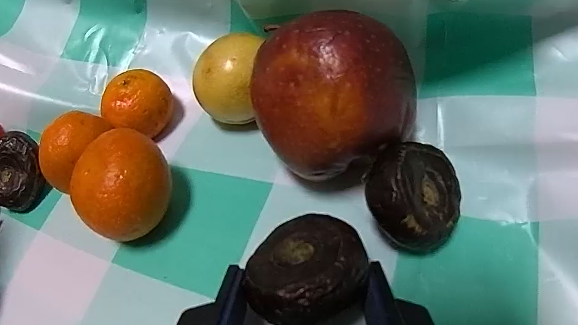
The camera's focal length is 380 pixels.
**Question:** From the camera's view, the space between the fruit @ (332, 90) and the orange @ (70, 132) lies on which side of the orange @ (70, 132), left or right?
**Answer:** right

**Question:** If the fruit @ (332, 90) were shoved sideways into the orange @ (70, 132), which side of the fruit @ (332, 90) would take the hit, left or right, as the camera sees it?
**Answer:** left

